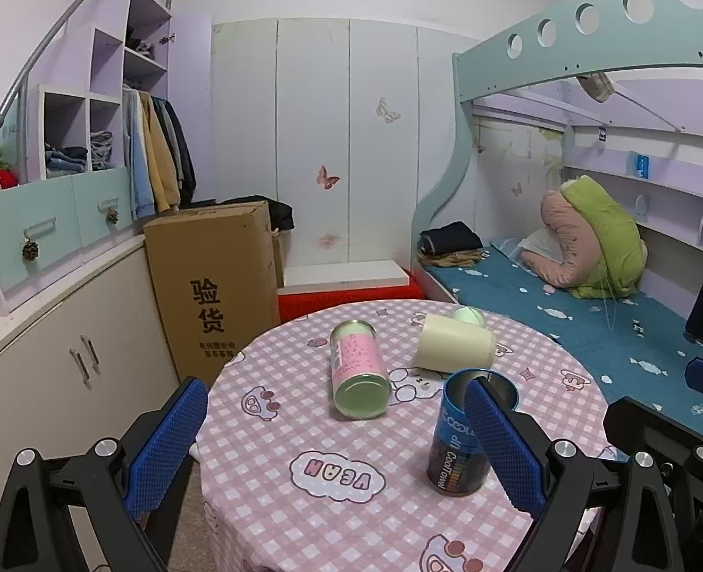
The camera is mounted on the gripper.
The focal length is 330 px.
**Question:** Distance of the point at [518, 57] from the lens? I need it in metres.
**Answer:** 0.969 m

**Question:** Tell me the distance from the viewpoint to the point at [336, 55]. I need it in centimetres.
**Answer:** 144.5 cm

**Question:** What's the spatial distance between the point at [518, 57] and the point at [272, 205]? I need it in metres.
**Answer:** 1.330 m

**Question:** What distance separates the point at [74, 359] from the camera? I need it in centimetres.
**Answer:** 58.5 cm

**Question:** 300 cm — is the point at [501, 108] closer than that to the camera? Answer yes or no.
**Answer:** yes

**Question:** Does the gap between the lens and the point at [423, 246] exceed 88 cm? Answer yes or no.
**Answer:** yes

